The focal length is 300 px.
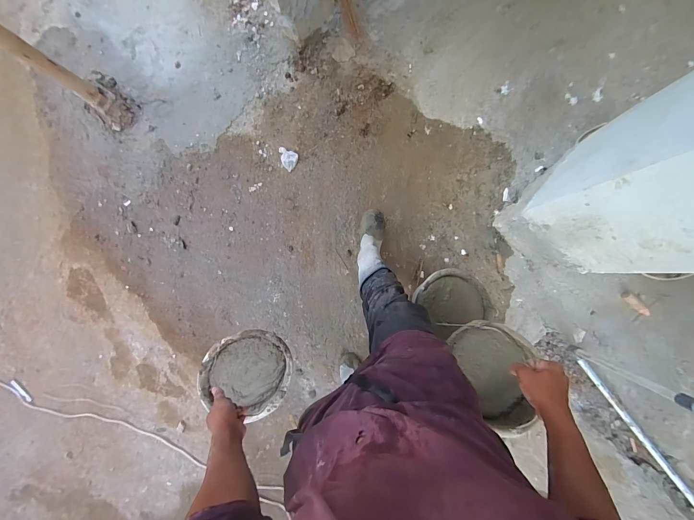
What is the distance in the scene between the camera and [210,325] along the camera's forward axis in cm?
137.4

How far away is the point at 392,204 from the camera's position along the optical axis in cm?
133.0

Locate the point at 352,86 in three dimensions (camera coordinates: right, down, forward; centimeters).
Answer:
(2.5, -79.4, 137.4)

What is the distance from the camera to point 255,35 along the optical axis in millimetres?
1421

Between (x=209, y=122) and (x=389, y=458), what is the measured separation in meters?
1.546

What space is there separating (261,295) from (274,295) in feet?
0.194

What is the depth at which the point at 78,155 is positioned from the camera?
1470mm

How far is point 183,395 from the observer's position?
1.355 metres

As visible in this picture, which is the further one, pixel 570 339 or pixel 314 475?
pixel 570 339

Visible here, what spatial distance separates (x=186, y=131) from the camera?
1.412 meters

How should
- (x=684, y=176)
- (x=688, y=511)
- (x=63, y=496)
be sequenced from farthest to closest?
(x=63, y=496)
(x=688, y=511)
(x=684, y=176)

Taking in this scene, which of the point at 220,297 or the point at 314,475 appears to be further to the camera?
the point at 220,297

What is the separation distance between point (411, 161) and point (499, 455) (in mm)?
1193

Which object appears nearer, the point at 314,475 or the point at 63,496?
the point at 314,475

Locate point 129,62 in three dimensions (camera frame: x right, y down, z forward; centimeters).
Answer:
(-107.0, -97.3, 148.0)

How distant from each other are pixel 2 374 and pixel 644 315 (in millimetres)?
2857

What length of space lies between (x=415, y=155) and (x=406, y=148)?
0.050 meters

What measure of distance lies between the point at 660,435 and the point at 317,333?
4.831ft

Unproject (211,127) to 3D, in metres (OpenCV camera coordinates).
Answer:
(-0.633, -0.622, 1.411)

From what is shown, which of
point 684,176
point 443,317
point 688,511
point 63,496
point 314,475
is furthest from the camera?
point 63,496

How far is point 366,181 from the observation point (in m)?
1.352

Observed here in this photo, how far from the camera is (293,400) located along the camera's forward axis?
1.326m

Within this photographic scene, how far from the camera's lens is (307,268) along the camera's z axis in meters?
1.345
